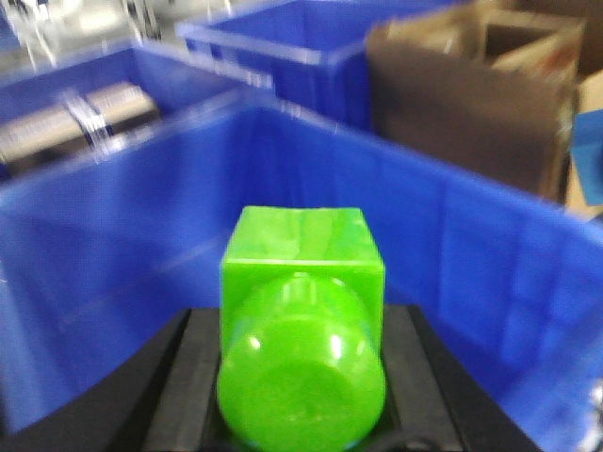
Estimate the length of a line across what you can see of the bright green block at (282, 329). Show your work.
Physical span ≈ 3.3 cm
Endpoints: (220, 329), (382, 329)
Span in pixels = 382 - 220 = 162 px
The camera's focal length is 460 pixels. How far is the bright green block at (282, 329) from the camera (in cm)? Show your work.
Distance = focal length · physical span / span in pixels = 460 · 3.3 / 162 = 9.4 cm
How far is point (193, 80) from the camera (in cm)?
75.4
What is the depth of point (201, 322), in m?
0.110
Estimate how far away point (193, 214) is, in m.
0.561
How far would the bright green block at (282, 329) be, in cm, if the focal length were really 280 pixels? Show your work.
Distance = focal length · physical span / span in pixels = 280 · 3.3 / 162 = 5.7 cm
